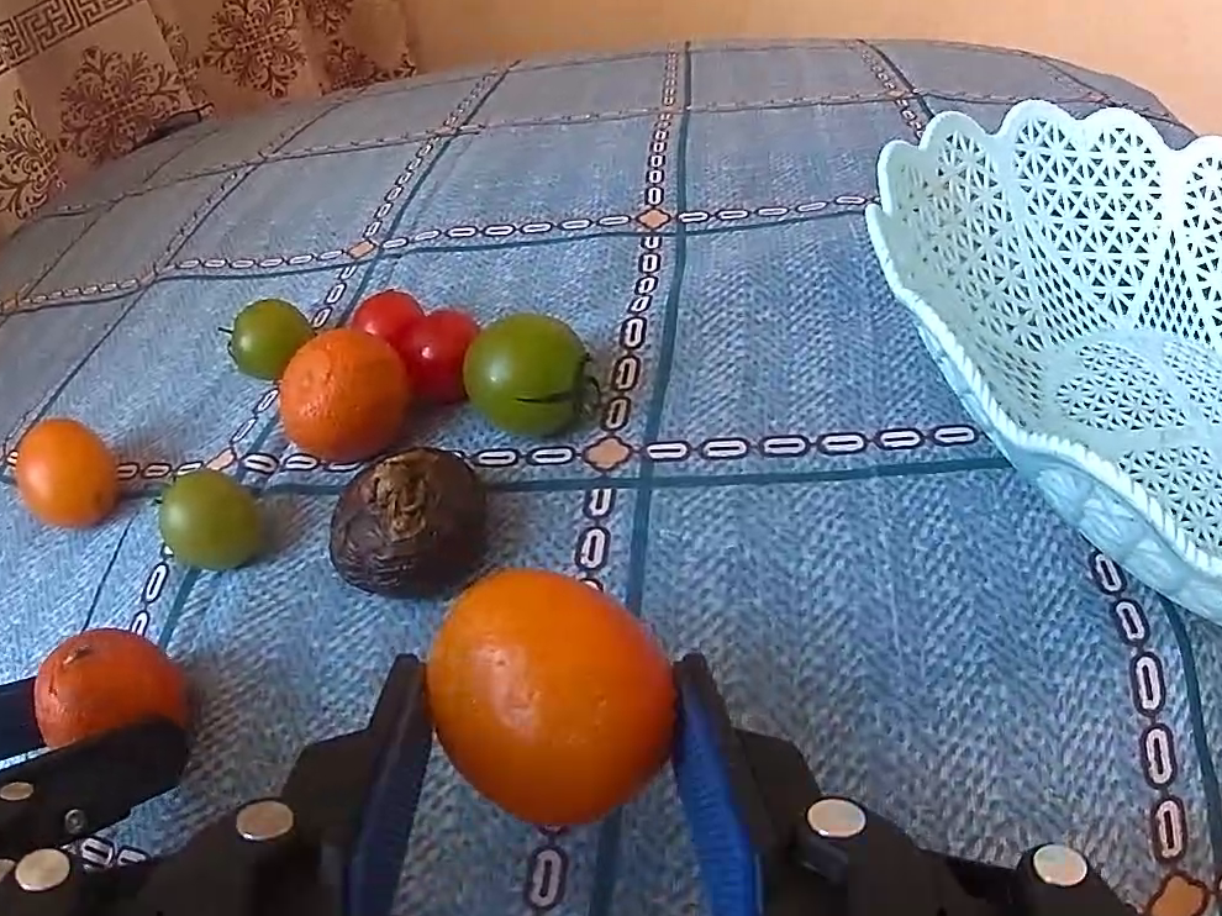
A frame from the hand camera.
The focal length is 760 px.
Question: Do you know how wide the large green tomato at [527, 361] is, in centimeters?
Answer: 3.3 centimeters.

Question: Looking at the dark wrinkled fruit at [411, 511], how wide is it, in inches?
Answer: 1.5 inches.

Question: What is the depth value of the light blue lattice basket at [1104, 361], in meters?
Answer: 0.179 meters.

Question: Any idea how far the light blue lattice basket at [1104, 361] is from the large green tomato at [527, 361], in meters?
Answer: 0.172 meters.

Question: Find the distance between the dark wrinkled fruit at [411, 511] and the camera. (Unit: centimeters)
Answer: 17.4 centimeters.

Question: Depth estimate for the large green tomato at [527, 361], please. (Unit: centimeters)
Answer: 19.7 centimeters.

